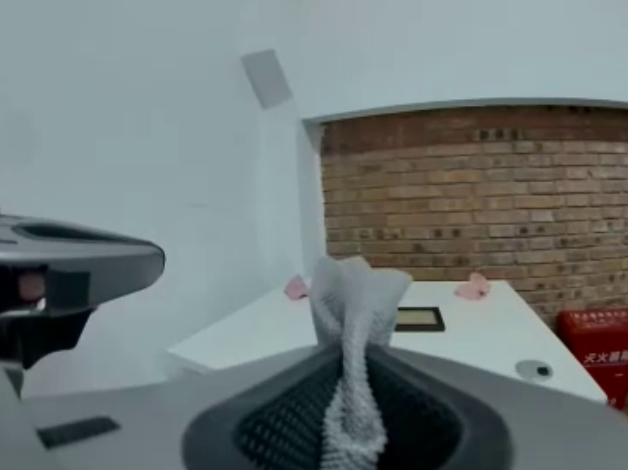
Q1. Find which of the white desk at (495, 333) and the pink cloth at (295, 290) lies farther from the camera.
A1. the pink cloth

